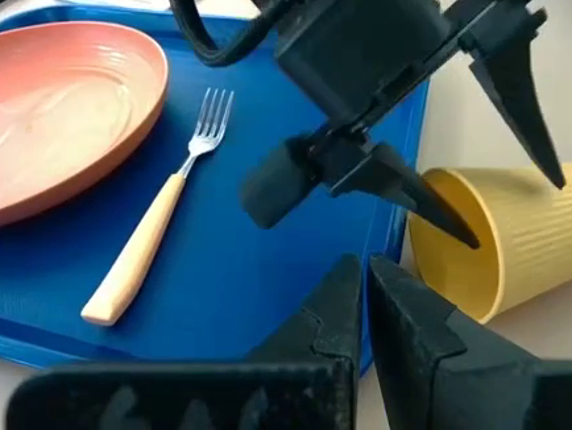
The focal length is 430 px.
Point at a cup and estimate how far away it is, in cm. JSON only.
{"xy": [550, 231], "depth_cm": 20.2}
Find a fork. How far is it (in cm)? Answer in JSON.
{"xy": [111, 300], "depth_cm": 24.1}
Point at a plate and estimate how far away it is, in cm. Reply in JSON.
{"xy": [32, 106], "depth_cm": 38.1}
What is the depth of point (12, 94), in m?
0.395
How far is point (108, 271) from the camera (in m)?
0.266
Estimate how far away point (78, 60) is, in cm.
42.1
